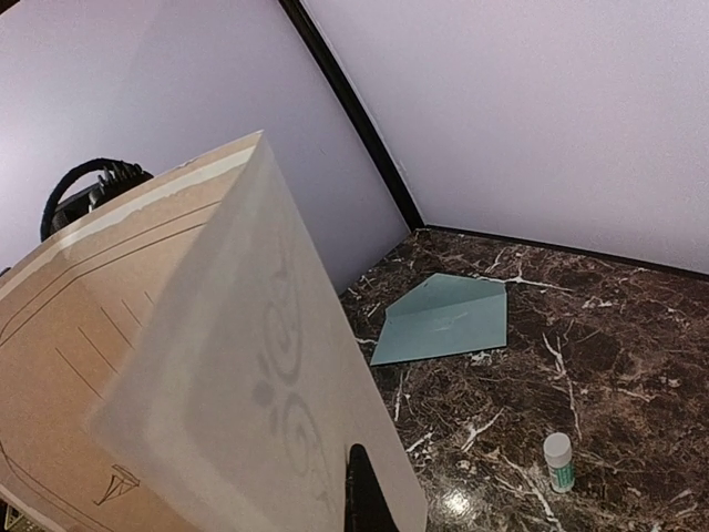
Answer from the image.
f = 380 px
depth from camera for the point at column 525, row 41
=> 409 mm.
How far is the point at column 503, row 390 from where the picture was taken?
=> 425 mm.
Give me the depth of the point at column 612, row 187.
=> 443 mm.
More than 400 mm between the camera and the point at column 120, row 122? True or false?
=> True.
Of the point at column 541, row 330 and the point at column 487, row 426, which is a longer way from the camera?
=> The point at column 541, row 330.
